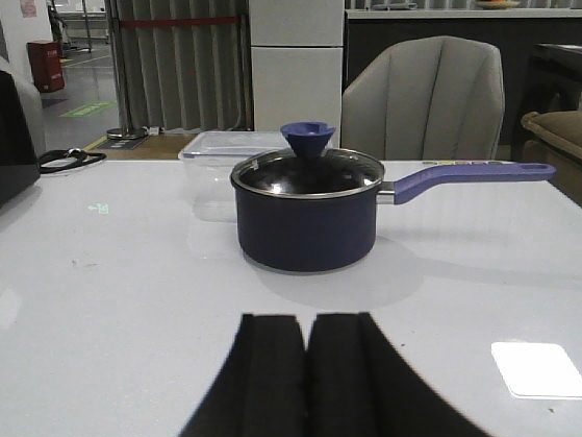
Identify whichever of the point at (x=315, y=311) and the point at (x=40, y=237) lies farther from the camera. The point at (x=40, y=237).
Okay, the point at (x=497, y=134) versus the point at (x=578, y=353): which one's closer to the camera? The point at (x=578, y=353).
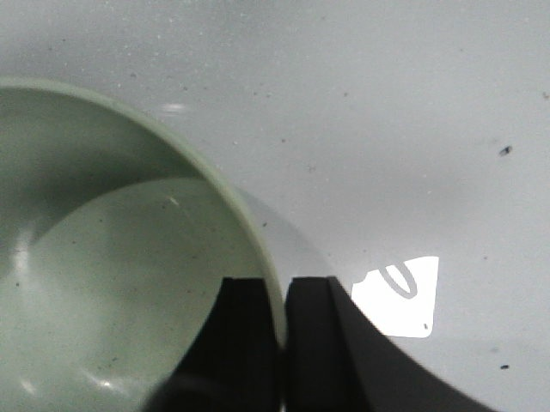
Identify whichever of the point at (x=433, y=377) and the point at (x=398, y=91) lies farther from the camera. The point at (x=398, y=91).
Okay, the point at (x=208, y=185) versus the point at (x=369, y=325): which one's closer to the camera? The point at (x=369, y=325).
